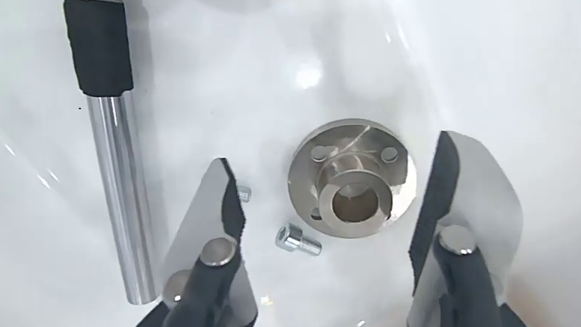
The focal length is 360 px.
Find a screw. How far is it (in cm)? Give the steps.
Pixel: (291, 240)
Edge pixels: (278, 231), (320, 252)
Size in the image = sqrt((320 - 278)^2 + (252 - 231)^2) = 47 px
Actual size ≈ 2.5 cm
Distance = focal length * actual size / size in the image = 360 * 2.5 / 47 = 19.1 cm
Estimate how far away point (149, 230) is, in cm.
17.5
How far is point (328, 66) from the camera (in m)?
0.156
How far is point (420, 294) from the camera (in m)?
0.089
